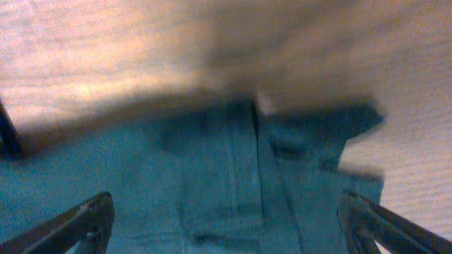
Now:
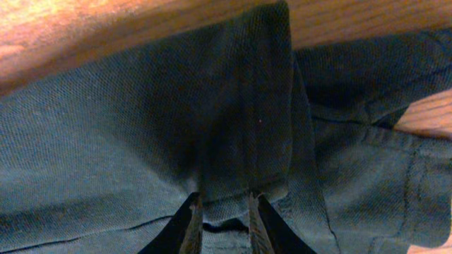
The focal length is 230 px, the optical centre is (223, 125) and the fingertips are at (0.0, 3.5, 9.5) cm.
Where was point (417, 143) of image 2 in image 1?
[353, 182]
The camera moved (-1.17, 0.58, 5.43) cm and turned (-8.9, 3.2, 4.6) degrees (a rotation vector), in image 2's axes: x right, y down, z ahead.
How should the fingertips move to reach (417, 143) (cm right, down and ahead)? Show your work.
Match in image 1: (353, 182)
Lens distortion: small
Without the rotation = (353, 182) rotated by (8.9, -3.2, -4.6) degrees = (336, 135)
Parallax in x = 336 - 417 = -81 px
Pixels from centre = 336 - 223 = 113 px
Depth = (focal length * move right - pixels from centre * move ahead) / parallax = (230 * (-1.17) - 113 * 5.43) / (-81) = (-269.1 - 613.59) / (-81) = -882.69 / (-81) = 10.9 cm
Right of the camera = (x - centre x) * depth / focal length = (417 - 223) * 10.9 / 230 = 9.2 cm
Down from the camera = (y - centre y) * depth / focal length = (143 - 125) * 10.9 / 230 = 0.9 cm
From the fingertips = (right, down, depth) - fingertips = (9.2, 0.9, 10.9) - (0.0, 3.5, 9.5) = (9.2, -2.6, 1.4) cm
If I closed now, would that point be between the fingertips? no
